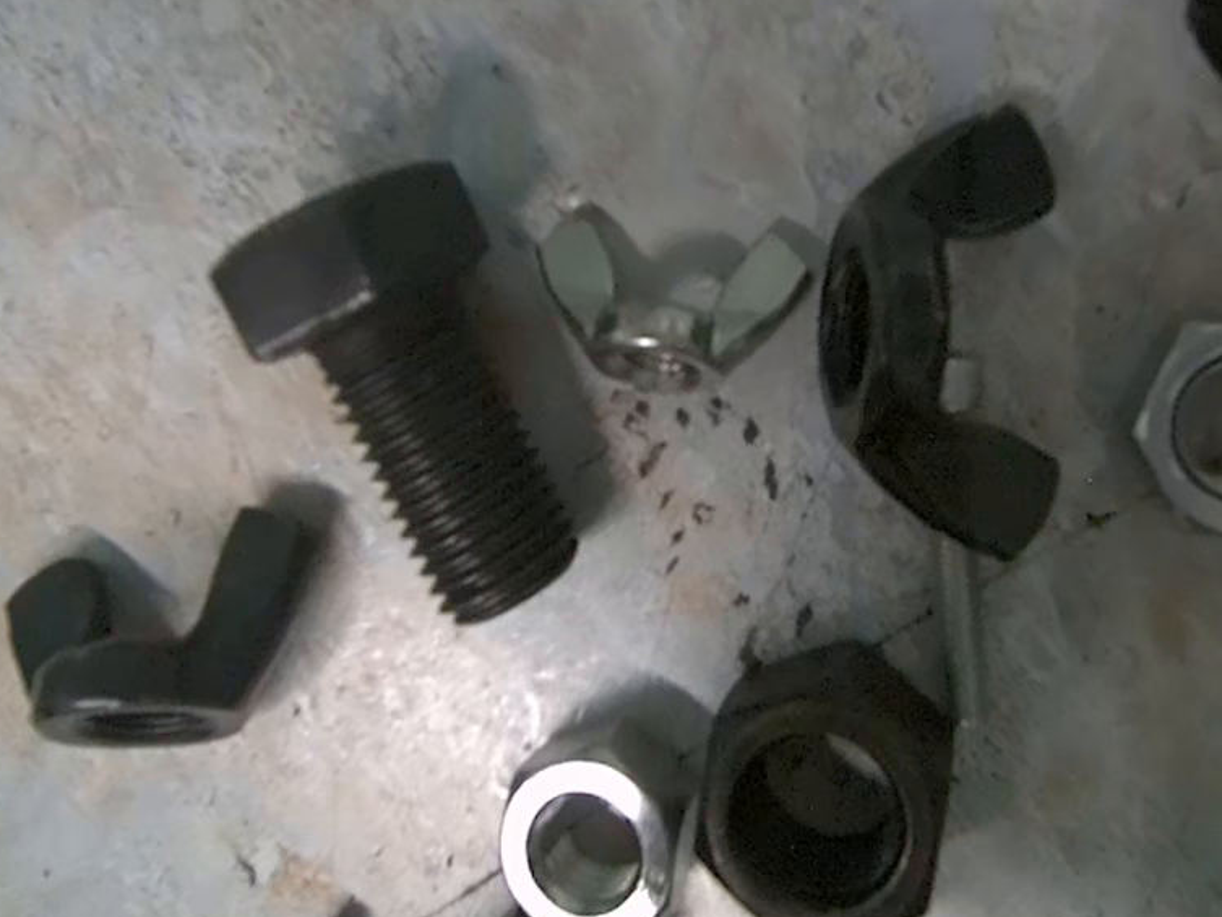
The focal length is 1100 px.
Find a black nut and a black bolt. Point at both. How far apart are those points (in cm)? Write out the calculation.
Black nut: at (833, 749), depth ≈ 11.2 cm
Black bolt: at (336, 283), depth ≈ 9.6 cm
Difference in the image plane ≈ 6.2 cm
Depth difference = 11.2 − 9.6 = 1.6 cm
Straight-line distance = √(difference in the image plane² + depth difference²) = √(6.2² + 1.6²) = 6.4 cm
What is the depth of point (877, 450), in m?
0.102
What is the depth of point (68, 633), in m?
0.122
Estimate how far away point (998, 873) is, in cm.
11.4
